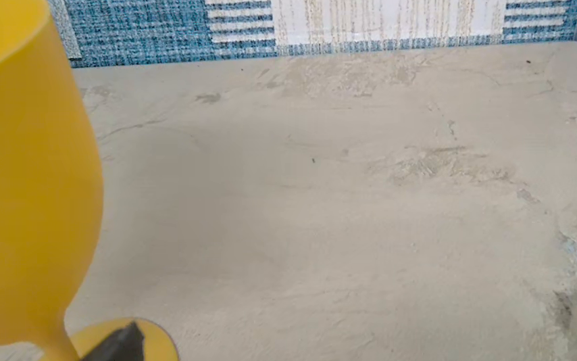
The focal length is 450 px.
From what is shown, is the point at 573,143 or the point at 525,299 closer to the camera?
the point at 525,299

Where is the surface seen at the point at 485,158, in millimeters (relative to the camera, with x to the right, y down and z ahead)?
(144, -15, 316)

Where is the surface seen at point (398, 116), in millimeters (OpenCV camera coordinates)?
(92, -50, 365)

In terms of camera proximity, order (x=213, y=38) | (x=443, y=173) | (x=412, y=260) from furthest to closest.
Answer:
(x=213, y=38) > (x=443, y=173) > (x=412, y=260)

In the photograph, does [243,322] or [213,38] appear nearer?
[243,322]

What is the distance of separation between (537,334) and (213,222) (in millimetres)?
195

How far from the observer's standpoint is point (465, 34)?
0.472 meters

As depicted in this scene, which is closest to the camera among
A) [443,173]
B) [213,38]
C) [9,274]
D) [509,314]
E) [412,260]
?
[9,274]

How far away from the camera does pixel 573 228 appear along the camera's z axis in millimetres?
261

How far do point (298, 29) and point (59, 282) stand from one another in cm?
38.3

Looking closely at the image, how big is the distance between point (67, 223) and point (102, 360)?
0.069 m

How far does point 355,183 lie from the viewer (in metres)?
0.316

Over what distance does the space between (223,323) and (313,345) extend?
0.160 ft

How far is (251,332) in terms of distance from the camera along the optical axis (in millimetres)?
250

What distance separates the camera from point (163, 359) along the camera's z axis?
247mm

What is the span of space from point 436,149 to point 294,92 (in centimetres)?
14.3

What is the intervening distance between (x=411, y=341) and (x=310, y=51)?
344 mm

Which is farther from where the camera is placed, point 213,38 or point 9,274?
point 213,38

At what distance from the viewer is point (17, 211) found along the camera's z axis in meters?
0.136

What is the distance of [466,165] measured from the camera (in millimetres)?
312

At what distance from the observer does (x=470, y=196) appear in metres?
0.293

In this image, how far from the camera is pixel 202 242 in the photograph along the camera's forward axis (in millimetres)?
299

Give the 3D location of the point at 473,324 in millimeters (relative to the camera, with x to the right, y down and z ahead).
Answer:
(95, 67, 232)
